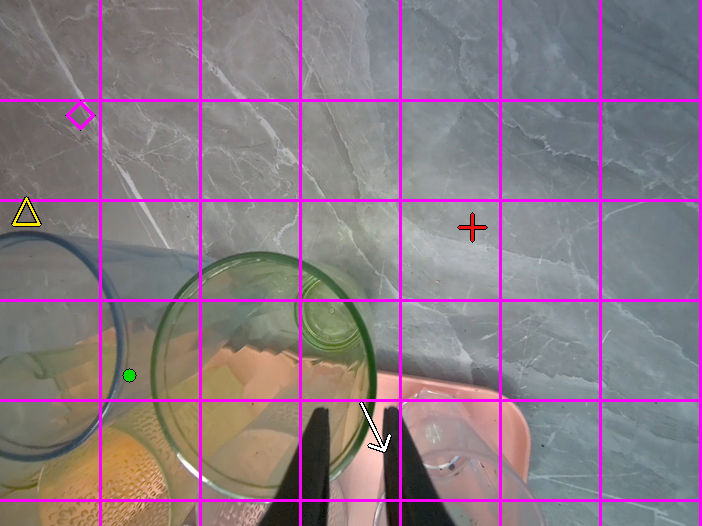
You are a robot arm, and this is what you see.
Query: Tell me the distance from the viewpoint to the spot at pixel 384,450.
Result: 3.5 in
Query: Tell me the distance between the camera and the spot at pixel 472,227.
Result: 9.0 in
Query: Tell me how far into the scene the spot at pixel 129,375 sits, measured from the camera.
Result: 4.5 in
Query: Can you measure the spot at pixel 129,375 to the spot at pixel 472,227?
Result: 8.8 in
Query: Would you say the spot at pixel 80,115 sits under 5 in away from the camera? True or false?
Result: false
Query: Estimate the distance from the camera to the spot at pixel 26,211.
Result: 11.1 in
